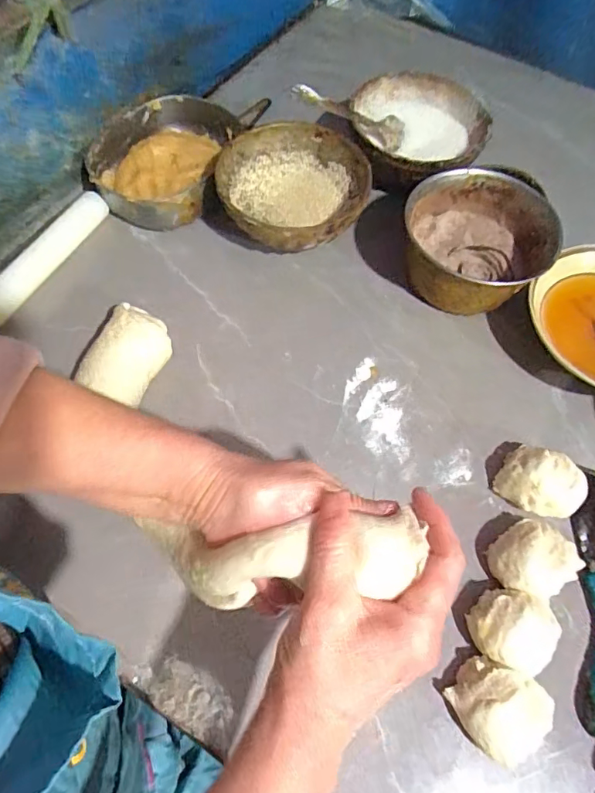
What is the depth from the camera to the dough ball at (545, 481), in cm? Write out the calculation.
Edge pixels: (504, 458), (584, 501)
Physical size parallel to the image plane: about 7.6 cm
Apparent size = sqrt((584 - 504)^2 + (501 - 458)^2) = 91 px
Focal length: about 480 px
Depth = focal length * physical size / apparent size = 480 * 7.6 / 91 = 40.1 cm
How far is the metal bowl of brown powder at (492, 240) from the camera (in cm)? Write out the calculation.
Edge pixels: (405, 240), (562, 240)
Physical size parallel to the image plane: about 15.8 cm
Apparent size = 562 - 405 = 157 px
Depth = focal length * physical size / apparent size = 480 * 15.8 / 157 = 48.3 cm
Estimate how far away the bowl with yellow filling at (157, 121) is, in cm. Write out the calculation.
Edge pixels: (196, 96), (130, 224)
Physical size parallel to the image plane: about 16.2 cm
Apparent size = sqrt((196 - 130)^2 + (224 - 96)^2) = 144 px
Depth = focal length * physical size / apparent size = 480 * 16.2 / 144 = 54.0 cm
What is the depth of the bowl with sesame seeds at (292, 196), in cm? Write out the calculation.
Edge pixels: (213, 179), (372, 179)
Physical size parallel to the image plane: about 16.9 cm
Apparent size = 372 - 213 = 159 px
Depth = focal length * physical size / apparent size = 480 * 16.9 / 159 = 51.0 cm
